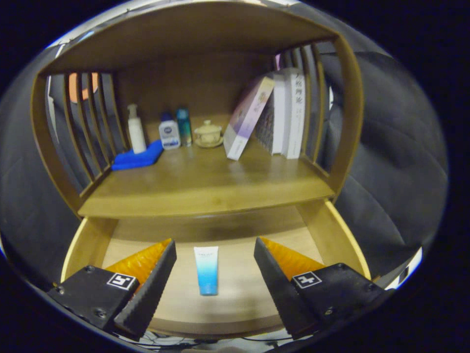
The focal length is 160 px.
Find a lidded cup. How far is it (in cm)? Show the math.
Pixel: (208, 133)
Edge pixels: (193, 135), (221, 133)
Apparent span = √((221 − 193)² + (135 − 133)²) = 28 px
Real span ≈ 8.6 cm
Depth = focal length × real span ÷ apparent span = 160 × 8.6 ÷ 28 = 49.1 cm
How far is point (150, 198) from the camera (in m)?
0.286
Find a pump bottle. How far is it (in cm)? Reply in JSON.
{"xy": [136, 130], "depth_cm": 46.2}
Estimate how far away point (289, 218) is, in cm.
34.5
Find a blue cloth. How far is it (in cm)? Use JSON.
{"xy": [138, 158], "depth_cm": 41.8}
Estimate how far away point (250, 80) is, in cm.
42.3
